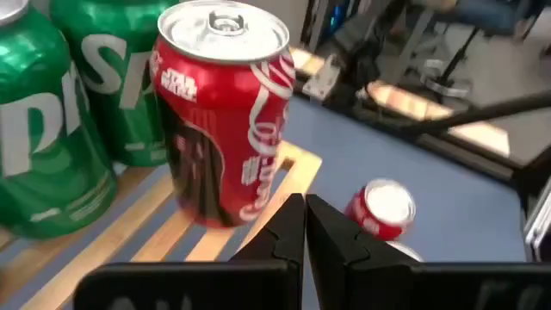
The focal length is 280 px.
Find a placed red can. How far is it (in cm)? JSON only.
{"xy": [222, 112], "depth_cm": 12.3}
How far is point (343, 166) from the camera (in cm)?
48.8
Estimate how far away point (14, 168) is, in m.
0.12
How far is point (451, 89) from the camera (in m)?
2.30
